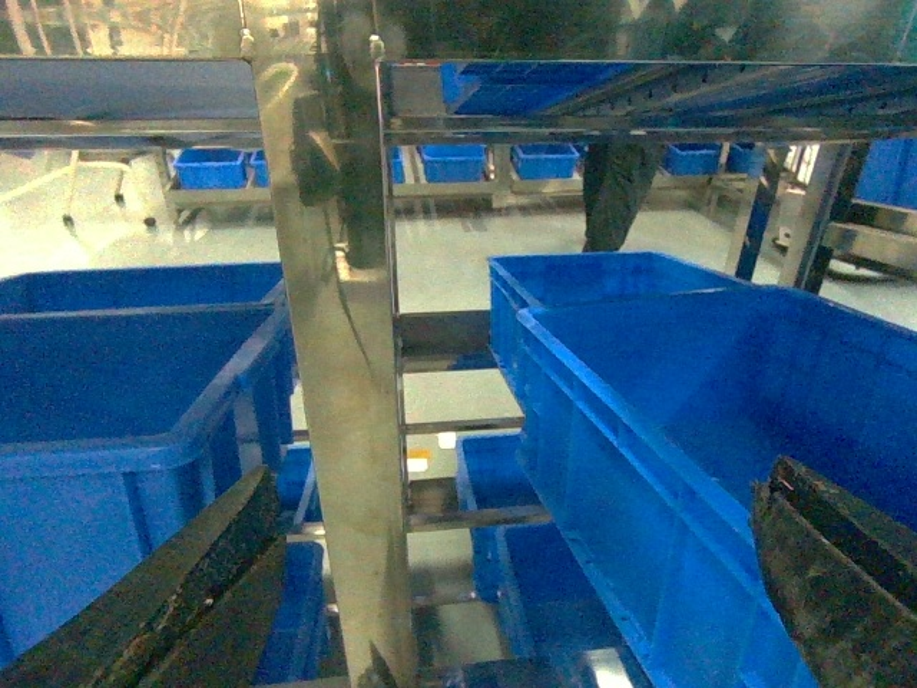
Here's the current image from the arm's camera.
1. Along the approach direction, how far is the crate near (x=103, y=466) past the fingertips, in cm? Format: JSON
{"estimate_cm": 17.3}
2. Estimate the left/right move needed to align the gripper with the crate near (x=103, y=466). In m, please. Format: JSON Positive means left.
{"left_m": 0.214}
